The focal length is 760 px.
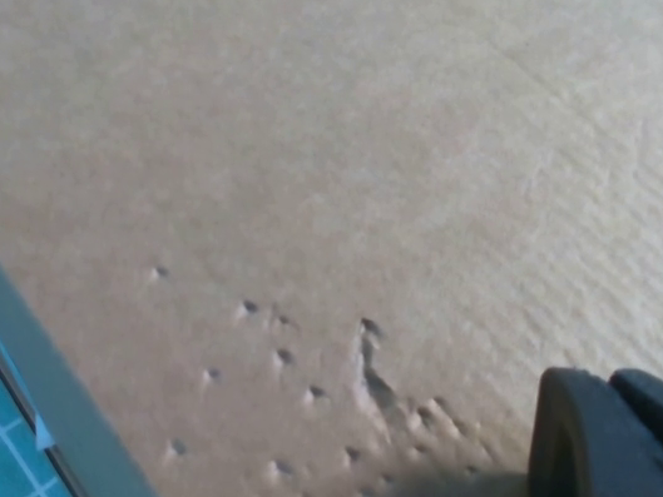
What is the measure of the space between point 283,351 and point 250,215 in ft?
0.089

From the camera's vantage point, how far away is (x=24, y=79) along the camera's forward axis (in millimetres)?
154

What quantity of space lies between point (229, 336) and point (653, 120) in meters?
0.093

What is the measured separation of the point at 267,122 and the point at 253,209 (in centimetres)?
2.0

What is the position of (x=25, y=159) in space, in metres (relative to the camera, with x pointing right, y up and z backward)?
(-0.058, 0.017, -0.144)

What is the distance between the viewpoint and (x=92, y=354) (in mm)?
126

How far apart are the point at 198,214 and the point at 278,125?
0.025 m

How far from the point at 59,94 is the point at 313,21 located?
5.4 cm

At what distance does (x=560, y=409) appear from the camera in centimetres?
10.6

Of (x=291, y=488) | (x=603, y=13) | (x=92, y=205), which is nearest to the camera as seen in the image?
(x=291, y=488)

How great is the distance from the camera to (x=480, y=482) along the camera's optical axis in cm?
11.8

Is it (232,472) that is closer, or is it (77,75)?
(232,472)

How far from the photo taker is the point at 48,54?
15.7 cm

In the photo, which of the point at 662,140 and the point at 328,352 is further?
the point at 662,140

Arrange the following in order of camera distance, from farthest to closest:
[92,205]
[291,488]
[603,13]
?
[603,13]
[92,205]
[291,488]

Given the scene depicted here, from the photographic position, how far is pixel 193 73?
0.509 feet

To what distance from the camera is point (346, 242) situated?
0.449 ft

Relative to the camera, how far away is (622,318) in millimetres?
132

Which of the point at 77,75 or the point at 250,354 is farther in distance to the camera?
the point at 77,75

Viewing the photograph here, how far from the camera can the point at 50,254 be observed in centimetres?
13.5

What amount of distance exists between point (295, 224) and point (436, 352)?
0.113 feet

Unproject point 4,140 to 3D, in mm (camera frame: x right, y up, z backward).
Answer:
(-63, 21, -147)

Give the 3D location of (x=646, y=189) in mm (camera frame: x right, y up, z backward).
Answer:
(58, 11, -145)
